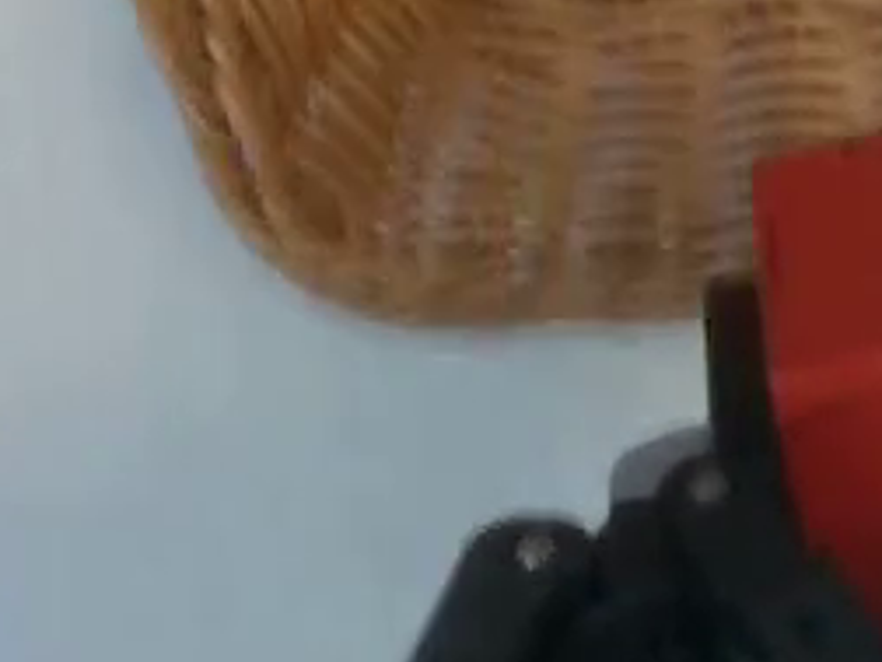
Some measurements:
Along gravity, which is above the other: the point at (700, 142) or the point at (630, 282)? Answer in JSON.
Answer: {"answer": "point at (630, 282)"}
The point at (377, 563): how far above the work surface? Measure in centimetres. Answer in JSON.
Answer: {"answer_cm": 0.0}
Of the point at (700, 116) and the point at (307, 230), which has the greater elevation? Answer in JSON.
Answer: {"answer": "point at (307, 230)"}
